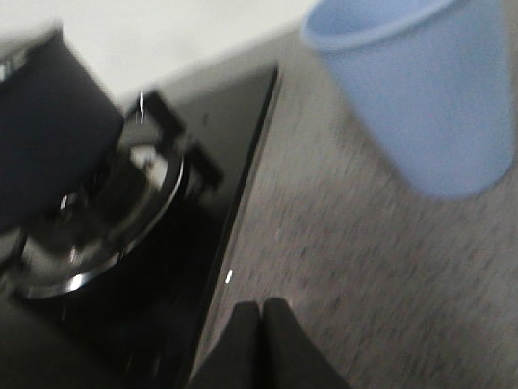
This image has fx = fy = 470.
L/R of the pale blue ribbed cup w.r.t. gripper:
right
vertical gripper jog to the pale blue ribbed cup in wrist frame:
62 mm up
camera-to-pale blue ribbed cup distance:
179 mm
